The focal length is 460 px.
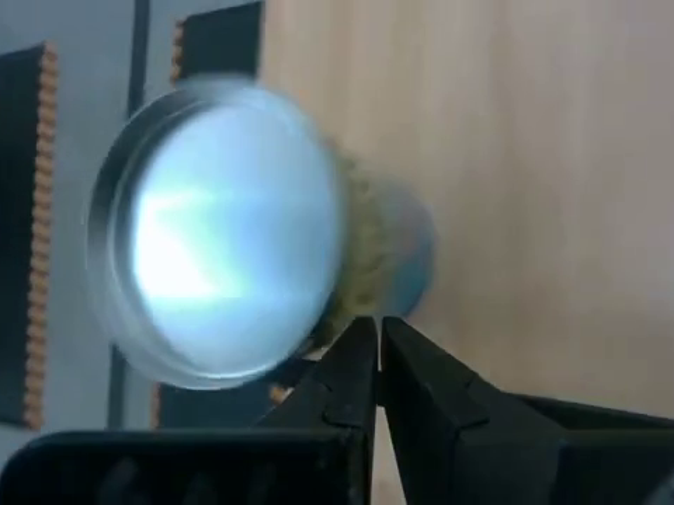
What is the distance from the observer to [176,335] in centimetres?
10.5

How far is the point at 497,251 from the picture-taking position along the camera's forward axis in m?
0.167

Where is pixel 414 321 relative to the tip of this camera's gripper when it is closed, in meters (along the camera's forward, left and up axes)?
(0.068, -0.020, -0.007)

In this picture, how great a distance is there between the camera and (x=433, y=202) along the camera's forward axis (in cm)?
17.7

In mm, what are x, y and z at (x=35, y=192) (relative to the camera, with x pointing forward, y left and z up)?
(1662, 1110, 220)

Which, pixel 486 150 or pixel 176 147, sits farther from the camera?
pixel 486 150

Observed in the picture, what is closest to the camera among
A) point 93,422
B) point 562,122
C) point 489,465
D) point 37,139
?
point 489,465

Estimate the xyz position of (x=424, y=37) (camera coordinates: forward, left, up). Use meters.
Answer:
(0.180, -0.035, 0.085)

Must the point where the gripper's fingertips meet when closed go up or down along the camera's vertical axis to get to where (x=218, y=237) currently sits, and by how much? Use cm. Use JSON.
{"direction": "up", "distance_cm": 2.3}

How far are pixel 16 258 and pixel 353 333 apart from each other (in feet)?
6.577

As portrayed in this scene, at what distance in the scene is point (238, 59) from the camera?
122.5cm

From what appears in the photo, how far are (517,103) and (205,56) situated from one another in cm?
129.6

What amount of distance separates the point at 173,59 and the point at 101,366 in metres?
1.032

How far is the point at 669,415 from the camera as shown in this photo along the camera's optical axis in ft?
0.471

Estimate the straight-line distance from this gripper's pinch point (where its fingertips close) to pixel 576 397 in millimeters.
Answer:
90

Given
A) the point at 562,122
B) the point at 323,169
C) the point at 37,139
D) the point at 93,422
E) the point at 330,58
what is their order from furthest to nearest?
the point at 37,139 → the point at 93,422 → the point at 330,58 → the point at 562,122 → the point at 323,169

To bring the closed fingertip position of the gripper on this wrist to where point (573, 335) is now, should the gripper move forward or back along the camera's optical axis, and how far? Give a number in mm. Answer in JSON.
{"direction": "forward", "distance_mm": 46}

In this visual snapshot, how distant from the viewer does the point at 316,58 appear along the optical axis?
19.9 centimetres

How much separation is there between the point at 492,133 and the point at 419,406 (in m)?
0.127

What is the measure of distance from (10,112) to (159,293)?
2.094m

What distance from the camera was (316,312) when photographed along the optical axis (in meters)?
0.098

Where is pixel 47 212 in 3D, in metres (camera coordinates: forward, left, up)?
(1.635, 1.051, 0.145)

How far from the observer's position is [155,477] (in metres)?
0.035

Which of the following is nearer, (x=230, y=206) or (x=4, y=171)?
(x=230, y=206)

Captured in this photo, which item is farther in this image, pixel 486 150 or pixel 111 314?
pixel 486 150

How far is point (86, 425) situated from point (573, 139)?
1.791 m

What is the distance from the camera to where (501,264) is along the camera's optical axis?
0.545ft
